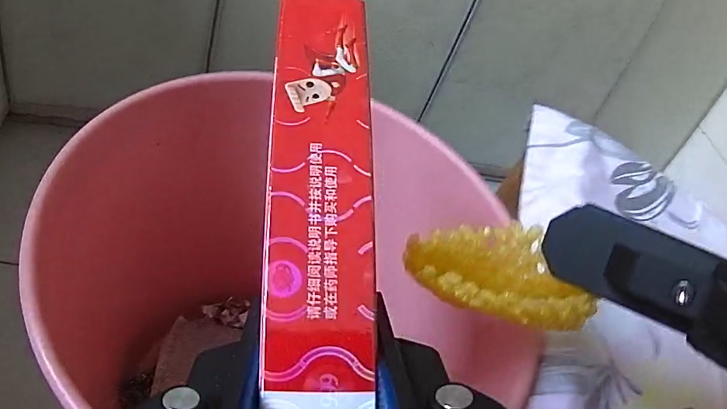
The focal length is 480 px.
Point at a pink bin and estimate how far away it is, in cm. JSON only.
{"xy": [143, 225], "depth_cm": 25.7}
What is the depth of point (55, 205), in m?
0.173
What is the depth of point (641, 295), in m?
0.086
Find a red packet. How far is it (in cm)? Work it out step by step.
Pixel: (320, 355)
Endpoints: (263, 271), (374, 272)
Apparent span = sqrt((374 - 263)**2 + (272 - 271)**2) = 111 px
Real span ~ 2.2 cm
Distance from the camera = focal length * real span / apparent span = 480 * 2.2 / 111 = 9.5 cm
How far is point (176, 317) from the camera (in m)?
0.339
